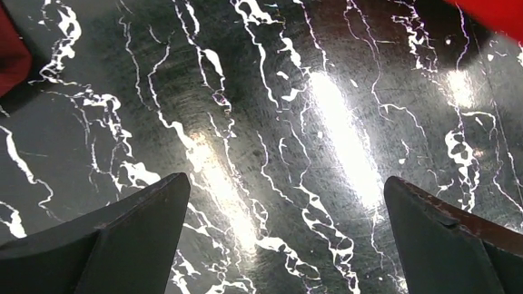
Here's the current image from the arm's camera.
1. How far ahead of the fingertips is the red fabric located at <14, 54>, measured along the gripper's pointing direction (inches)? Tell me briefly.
The approach-axis offset between the TCP and the red fabric located at <14, 54> is 6.3 in.
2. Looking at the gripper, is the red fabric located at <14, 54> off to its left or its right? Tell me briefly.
For alignment with the red fabric located at <14, 54>, the direction of travel is left.
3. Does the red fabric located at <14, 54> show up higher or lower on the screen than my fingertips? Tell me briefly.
The red fabric located at <14, 54> is higher in the frame.
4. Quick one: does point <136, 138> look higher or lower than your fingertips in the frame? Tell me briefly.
In the frame, point <136, 138> appears higher than the fingertips.
